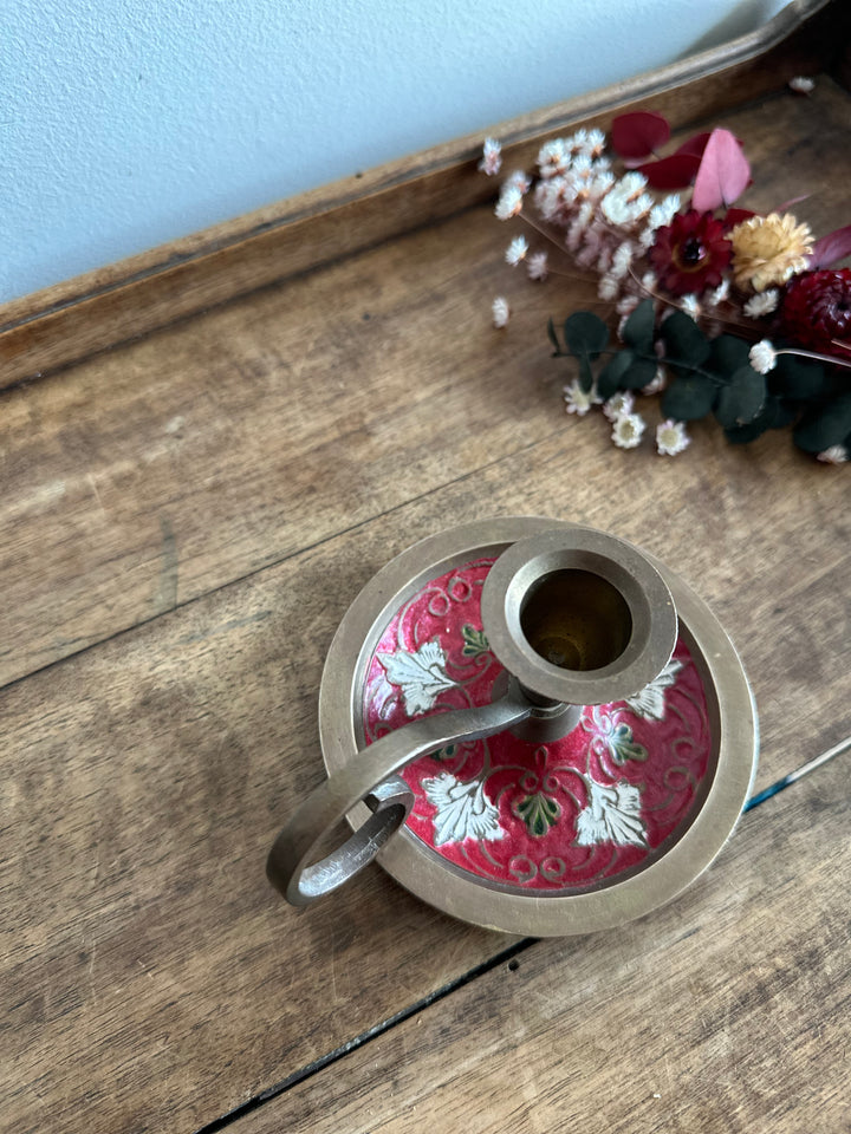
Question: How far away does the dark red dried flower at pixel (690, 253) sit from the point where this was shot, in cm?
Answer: Approximately 39.2cm.

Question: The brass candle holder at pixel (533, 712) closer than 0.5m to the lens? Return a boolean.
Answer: true

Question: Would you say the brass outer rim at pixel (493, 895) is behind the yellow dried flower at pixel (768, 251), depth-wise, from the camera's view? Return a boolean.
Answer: false

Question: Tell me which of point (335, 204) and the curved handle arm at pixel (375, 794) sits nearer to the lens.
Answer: I'd say the curved handle arm at pixel (375, 794).

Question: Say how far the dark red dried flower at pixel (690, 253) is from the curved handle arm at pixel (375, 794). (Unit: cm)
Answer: Roughly 20.3cm in a straight line.

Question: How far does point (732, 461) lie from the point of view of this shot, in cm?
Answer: The camera is 39.1cm from point (732, 461).

